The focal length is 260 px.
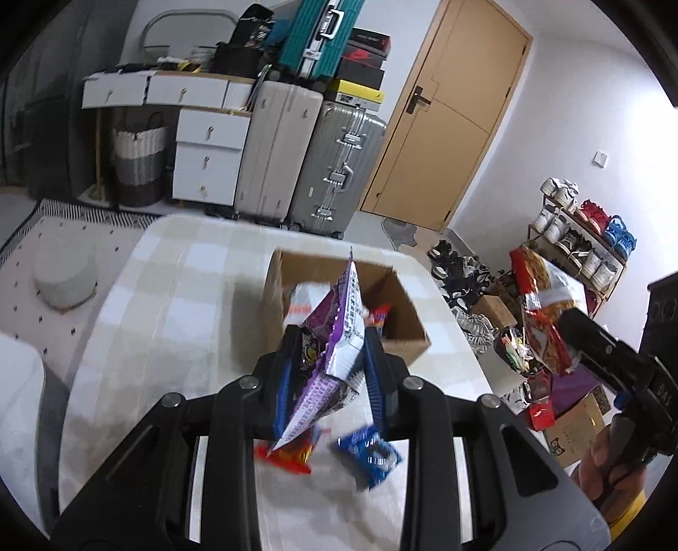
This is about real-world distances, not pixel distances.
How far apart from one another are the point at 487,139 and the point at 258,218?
2.405 meters

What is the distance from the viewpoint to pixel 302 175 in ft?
4.401

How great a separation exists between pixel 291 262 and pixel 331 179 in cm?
113.7

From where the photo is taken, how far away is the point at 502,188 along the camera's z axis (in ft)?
7.120

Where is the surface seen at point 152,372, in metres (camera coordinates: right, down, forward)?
(-0.222, 0.132, 0.245)

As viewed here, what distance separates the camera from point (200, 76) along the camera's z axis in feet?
2.788

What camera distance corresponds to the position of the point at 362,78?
3.948 ft

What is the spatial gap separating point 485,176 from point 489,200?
303 mm

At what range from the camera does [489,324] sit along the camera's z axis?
53.32 inches

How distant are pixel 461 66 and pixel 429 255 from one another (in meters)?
1.783

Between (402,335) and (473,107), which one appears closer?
(402,335)

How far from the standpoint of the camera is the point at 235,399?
6.5cm

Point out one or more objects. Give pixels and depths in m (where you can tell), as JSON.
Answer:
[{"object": "purple snack bag", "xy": [335, 335], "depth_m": 0.101}, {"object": "door", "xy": [449, 118], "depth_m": 1.922}, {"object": "shoe rack", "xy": [588, 233]}, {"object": "red packet", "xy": [288, 456], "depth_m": 0.222}, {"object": "open cardboard box", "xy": [398, 326], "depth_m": 0.361}]

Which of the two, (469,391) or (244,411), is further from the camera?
(469,391)

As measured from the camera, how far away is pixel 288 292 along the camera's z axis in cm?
36.2

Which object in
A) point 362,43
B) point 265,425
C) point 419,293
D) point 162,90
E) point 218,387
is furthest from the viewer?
point 362,43

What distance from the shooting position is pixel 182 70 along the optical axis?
0.849 metres

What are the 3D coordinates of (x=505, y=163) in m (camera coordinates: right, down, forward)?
(1.819, -1.067, 2.129)
